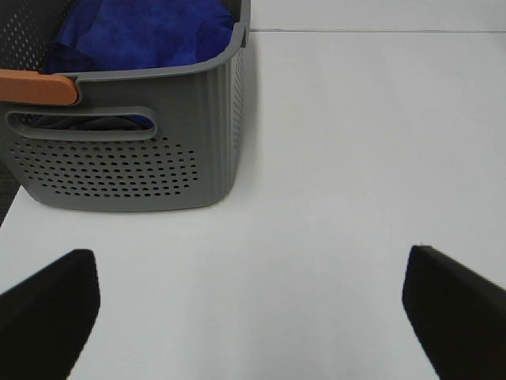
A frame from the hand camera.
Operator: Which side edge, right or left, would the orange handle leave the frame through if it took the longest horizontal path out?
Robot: right
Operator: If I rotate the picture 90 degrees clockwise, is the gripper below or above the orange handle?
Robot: below
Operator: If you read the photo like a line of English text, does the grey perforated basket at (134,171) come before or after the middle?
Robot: before
